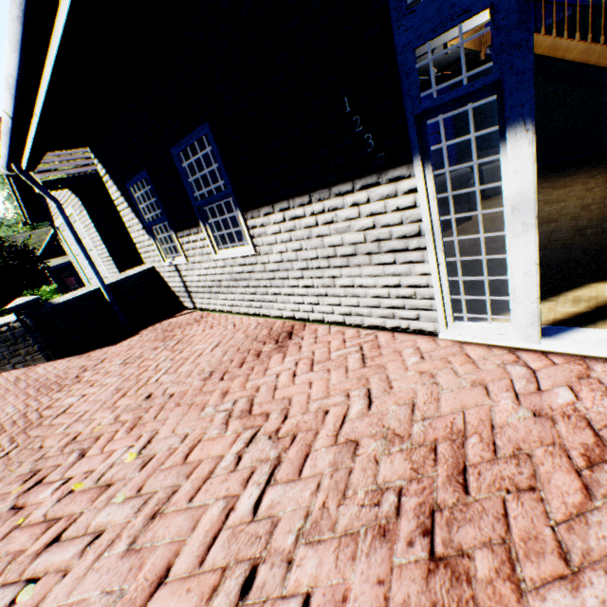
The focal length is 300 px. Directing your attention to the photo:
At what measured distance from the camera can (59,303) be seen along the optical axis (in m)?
5.45

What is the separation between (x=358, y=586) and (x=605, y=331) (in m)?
2.37

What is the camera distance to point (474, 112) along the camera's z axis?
9.80 m

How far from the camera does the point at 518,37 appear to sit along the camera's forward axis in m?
1.64

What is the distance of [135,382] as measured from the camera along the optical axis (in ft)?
12.5

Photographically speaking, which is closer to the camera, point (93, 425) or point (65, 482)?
point (65, 482)

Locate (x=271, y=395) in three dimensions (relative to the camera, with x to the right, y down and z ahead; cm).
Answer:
(-29, 85, 279)

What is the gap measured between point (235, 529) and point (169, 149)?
4.52 m

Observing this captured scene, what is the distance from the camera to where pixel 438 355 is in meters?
2.68

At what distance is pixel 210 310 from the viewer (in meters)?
6.09

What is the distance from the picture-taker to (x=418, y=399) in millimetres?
2248

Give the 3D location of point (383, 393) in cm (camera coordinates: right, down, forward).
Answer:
(64, 71, 242)

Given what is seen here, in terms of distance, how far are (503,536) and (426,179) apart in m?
2.20

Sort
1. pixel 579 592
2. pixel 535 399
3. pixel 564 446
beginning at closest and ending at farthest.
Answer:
1. pixel 579 592
2. pixel 564 446
3. pixel 535 399

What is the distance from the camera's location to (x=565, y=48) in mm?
6598

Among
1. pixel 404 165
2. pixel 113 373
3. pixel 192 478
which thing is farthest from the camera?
pixel 113 373

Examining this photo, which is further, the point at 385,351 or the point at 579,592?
the point at 385,351

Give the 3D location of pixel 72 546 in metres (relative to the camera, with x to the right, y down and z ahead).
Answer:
(-1.44, 1.52, 1.90)

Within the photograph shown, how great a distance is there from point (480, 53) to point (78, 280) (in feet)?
138

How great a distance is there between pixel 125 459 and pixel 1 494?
1.09 metres

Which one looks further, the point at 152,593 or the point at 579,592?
the point at 152,593

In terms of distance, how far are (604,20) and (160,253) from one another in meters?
11.8

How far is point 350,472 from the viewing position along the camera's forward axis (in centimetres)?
185
